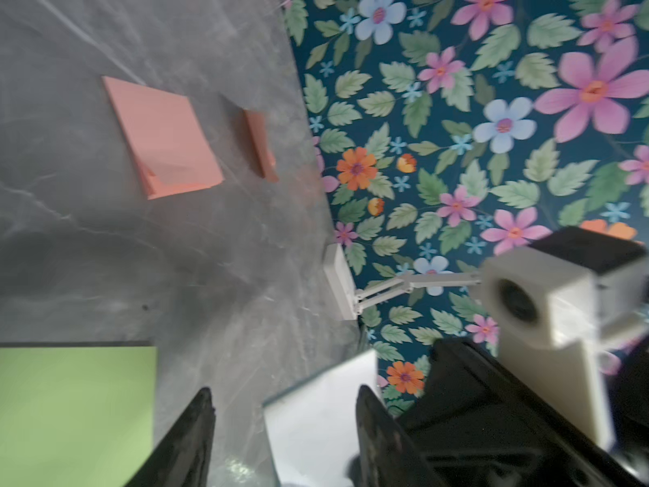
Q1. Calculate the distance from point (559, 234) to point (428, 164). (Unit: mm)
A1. approx. 516 mm

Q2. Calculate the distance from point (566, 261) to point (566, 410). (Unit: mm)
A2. approx. 66 mm

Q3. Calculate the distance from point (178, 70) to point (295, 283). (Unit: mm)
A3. approx. 258 mm

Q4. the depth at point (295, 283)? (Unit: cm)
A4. approx. 37.0 cm

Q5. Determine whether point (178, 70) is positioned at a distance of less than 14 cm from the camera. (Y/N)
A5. N

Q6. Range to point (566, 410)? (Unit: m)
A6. approx. 0.129 m

